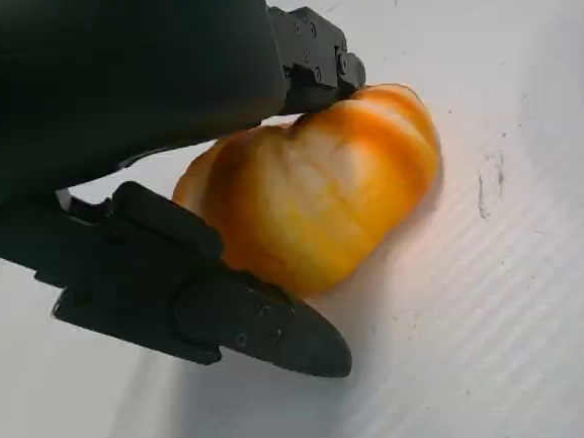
[request] Estimate the camera's range to the spot at pixel (268, 206). Report lengths in centimeters. A rough figure will do. Just the number.
[reply] 12
[request] Guess how far the bread near (318, 201) is from the lens. Report lengths in centimeters. A rough figure will do. Just the number.
[reply] 12
[request] depth from camera for the spot at pixel (558, 123)
Report lengths in centimeters. A rough figure will do. Just the number.
[reply] 14
